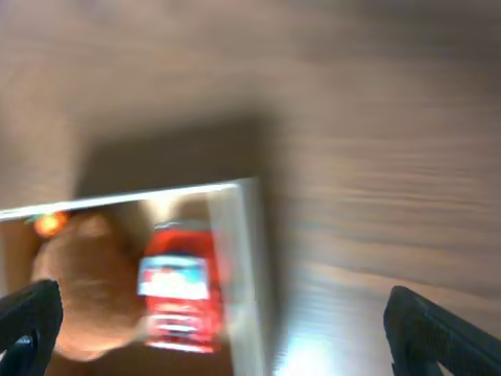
nearer the camera, the box at column 224, row 202 or the red toy truck at column 177, row 283 = The red toy truck.
required jaw opening for the red toy truck at column 177, row 283 = 5.9 cm.
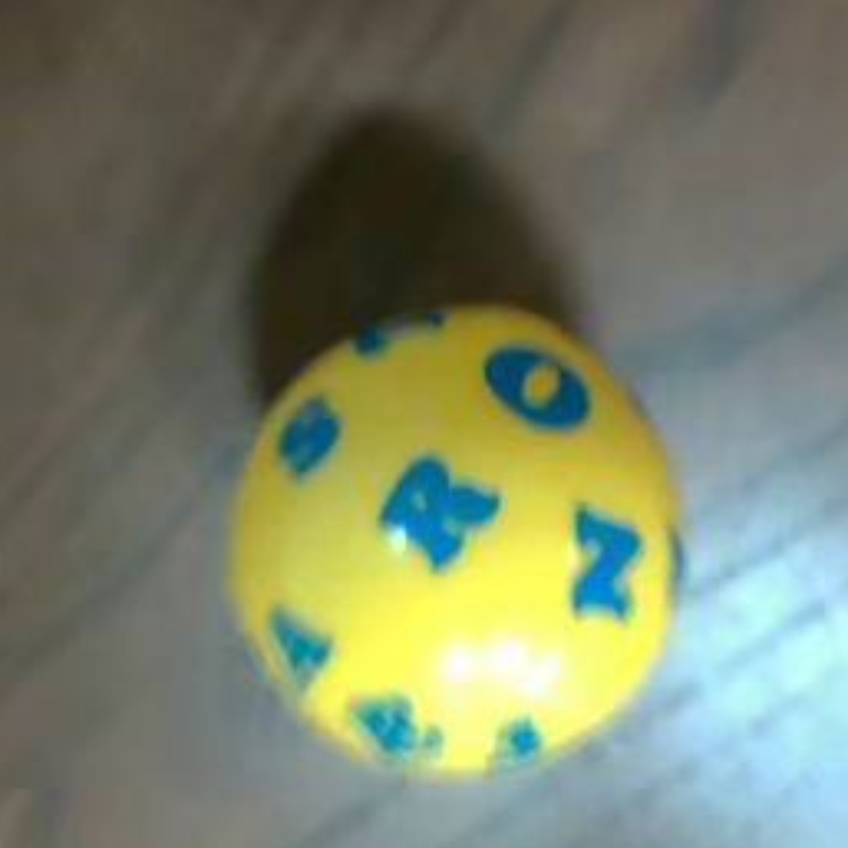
required jaw opening for the ball at column 456, row 503 = 5.9 cm.
